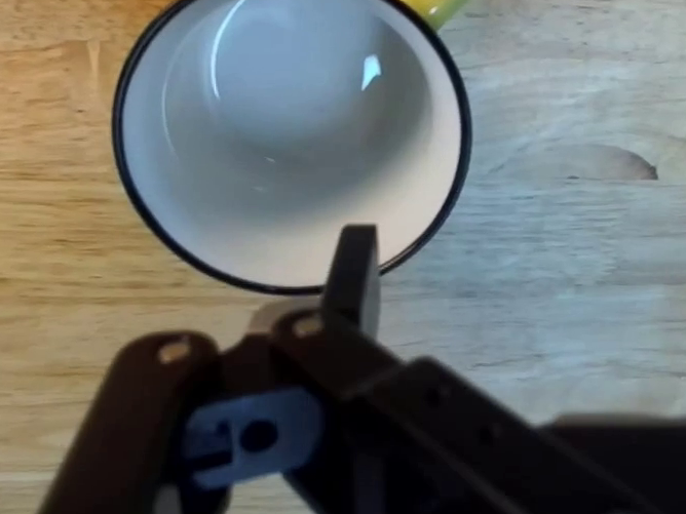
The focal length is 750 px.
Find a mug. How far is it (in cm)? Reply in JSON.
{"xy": [291, 114], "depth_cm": 28.6}
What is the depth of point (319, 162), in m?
0.29
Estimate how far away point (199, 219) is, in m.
0.22
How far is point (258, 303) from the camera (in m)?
0.32
